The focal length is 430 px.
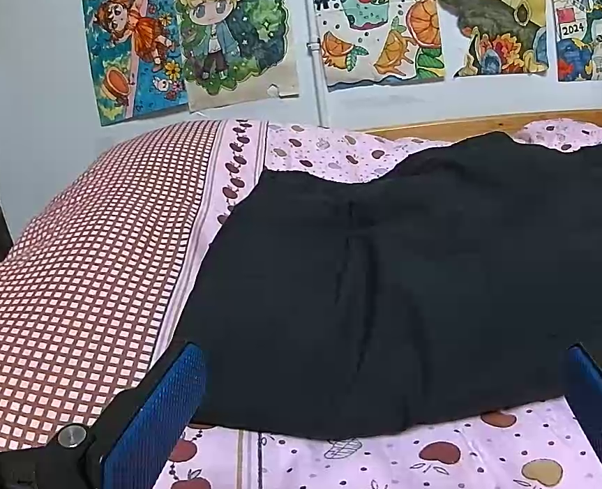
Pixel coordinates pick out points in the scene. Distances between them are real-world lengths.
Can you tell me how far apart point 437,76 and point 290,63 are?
32.3cm

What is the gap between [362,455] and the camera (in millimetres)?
201

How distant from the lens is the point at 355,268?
257mm

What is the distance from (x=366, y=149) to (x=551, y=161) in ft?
1.195

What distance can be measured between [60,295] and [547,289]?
0.350 m

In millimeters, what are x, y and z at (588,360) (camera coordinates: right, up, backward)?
(71, -31, -88)

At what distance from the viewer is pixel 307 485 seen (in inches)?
7.24

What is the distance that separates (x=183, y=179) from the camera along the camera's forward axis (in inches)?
19.82

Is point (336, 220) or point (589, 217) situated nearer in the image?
point (589, 217)

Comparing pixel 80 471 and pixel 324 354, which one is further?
pixel 324 354

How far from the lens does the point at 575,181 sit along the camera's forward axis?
11.27 inches

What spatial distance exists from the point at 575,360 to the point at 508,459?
0.118m

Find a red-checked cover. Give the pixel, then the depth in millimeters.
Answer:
(42,295), 312 millimeters

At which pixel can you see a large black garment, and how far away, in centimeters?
[482, 267], 22.5 centimeters

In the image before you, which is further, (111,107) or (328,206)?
(111,107)

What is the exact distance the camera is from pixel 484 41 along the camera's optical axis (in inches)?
31.84

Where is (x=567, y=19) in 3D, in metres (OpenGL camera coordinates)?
(0.596, 0.525, -0.756)

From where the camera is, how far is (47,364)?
25.2cm

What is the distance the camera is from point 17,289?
12.50 inches
